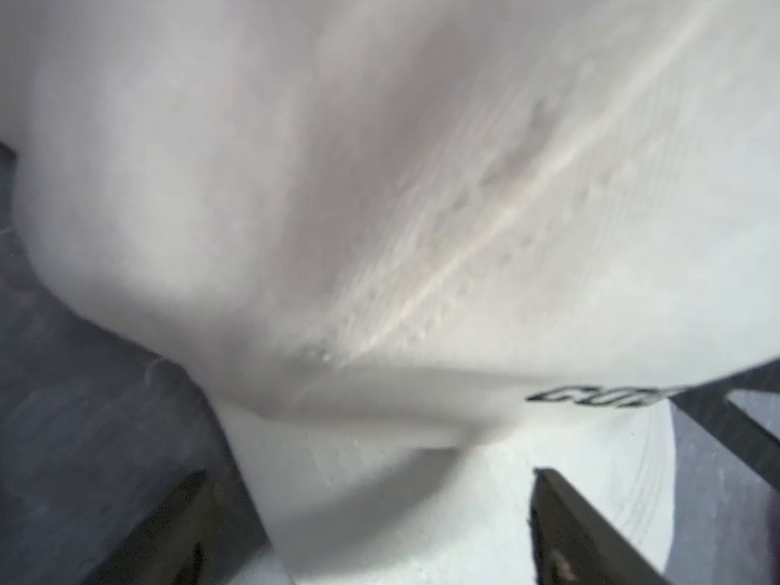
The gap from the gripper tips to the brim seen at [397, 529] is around 0.7 inches.
